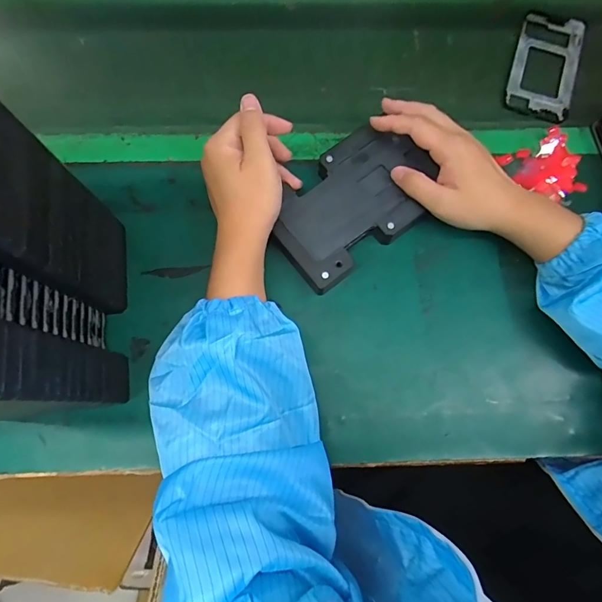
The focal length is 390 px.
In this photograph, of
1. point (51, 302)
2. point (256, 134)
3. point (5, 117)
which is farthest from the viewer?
point (256, 134)

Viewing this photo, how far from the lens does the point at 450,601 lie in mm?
230

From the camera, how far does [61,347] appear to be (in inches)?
10.29

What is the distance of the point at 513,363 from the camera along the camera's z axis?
0.368 metres

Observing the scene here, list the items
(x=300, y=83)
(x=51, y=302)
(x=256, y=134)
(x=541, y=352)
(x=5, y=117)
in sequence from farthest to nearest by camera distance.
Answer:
(x=300, y=83) > (x=541, y=352) > (x=256, y=134) > (x=51, y=302) > (x=5, y=117)

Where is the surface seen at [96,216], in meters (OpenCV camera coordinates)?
(-0.176, -0.073, 0.334)

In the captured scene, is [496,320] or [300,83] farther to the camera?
[300,83]

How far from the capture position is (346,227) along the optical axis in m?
0.382

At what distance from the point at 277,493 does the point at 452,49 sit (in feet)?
1.711

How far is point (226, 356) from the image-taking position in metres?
0.281

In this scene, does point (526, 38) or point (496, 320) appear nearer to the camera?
point (496, 320)

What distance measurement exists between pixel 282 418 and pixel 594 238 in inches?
11.84

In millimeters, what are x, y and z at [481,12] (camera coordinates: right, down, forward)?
(224, -358, 479)

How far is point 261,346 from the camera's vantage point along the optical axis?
296 millimetres

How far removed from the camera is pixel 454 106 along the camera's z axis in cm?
46.1

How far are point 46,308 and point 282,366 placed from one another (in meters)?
0.178

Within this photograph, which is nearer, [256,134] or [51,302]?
[51,302]

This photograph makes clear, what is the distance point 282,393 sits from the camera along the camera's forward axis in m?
0.309

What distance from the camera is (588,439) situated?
0.346 meters

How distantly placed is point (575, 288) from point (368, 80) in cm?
32.3

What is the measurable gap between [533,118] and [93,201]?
47.7cm

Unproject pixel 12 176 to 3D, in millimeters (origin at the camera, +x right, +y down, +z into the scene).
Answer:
(-176, -76, 237)

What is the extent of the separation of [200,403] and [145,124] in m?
0.326
